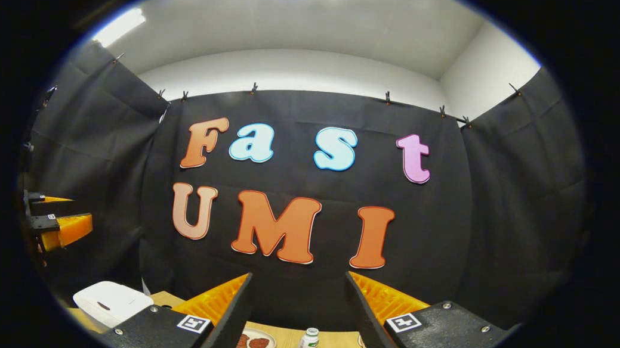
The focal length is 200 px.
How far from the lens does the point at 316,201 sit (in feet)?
2.544

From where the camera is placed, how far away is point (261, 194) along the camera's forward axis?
793 millimetres

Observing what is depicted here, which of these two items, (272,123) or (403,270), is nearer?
(403,270)

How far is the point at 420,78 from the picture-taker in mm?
2030

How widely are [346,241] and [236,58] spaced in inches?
101.52

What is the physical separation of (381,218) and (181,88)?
2418mm

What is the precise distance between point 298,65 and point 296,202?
76.16 inches

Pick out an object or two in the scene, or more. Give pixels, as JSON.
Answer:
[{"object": "small white bottle", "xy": [308, 344]}]

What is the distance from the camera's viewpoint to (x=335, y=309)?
614 millimetres

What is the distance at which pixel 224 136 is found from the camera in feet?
3.046

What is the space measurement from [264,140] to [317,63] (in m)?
1.700

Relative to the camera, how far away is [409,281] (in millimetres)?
637

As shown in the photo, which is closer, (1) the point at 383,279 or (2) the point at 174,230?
(1) the point at 383,279

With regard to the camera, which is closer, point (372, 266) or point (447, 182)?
point (372, 266)

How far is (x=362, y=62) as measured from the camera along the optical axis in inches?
79.24

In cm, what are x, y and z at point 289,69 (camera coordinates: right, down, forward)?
(-21.2, -134.5, 186.1)

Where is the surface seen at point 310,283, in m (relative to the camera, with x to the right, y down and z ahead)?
(0.009, 0.499, 0.663)

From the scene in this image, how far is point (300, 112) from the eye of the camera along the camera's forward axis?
981 millimetres
